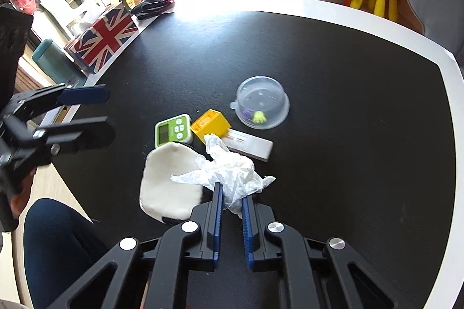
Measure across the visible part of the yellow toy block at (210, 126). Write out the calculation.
Actual size ≈ 3.2 cm
Opposite edges: (198, 137), (223, 116)
Size in the image = √((223 − 198)² + (137 − 116)²) = 33 px
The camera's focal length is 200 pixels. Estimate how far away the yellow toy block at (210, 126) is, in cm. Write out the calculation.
Distance = focal length × actual size ÷ size in the image = 200 × 3.2 ÷ 33 = 19.4 cm
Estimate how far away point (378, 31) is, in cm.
24.3
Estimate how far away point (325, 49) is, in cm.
24.5
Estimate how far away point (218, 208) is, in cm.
9.6
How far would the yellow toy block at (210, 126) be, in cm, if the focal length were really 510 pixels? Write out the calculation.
Distance = focal length × actual size ÷ size in the image = 510 × 3.2 ÷ 33 = 49.5 cm
